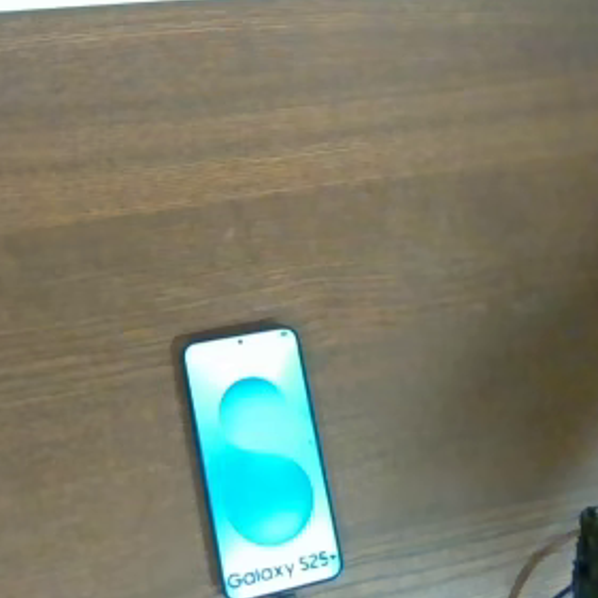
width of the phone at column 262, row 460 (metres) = 0.073
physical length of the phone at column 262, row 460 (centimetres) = 15.5
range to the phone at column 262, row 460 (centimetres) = 42.5
